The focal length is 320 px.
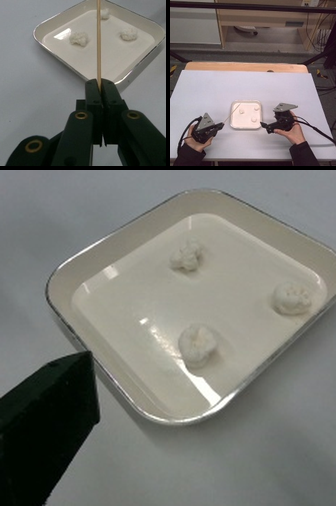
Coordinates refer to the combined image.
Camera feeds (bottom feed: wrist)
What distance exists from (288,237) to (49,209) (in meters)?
0.217

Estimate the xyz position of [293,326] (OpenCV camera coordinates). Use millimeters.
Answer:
(73, -6, 175)

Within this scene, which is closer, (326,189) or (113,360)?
(113,360)

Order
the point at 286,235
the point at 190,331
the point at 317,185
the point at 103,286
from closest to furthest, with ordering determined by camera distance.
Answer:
the point at 190,331 → the point at 286,235 → the point at 103,286 → the point at 317,185

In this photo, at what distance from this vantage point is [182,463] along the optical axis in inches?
5.94

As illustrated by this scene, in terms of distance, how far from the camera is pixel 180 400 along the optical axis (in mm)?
166

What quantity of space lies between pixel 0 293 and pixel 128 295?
98 millimetres

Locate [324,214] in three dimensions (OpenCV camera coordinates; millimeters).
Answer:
(121, -96, 227)

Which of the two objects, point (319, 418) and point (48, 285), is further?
point (48, 285)

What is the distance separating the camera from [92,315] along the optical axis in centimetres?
21.6

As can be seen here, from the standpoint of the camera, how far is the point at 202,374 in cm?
17.2

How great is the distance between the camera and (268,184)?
0.865 feet

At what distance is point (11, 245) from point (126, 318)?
0.141 m

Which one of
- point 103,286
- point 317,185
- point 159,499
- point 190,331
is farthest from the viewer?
point 317,185

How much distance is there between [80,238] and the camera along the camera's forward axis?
269 millimetres

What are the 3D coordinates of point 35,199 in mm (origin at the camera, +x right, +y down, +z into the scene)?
(-122, -130, 318)

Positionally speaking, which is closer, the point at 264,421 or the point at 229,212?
the point at 264,421

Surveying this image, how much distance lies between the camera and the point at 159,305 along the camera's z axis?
0.681 feet

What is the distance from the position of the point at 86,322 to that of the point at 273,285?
0.123 metres

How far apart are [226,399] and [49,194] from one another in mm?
277

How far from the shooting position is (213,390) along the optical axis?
16.5cm

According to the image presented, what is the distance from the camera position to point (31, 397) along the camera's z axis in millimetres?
70

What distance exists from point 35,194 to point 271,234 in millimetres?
235
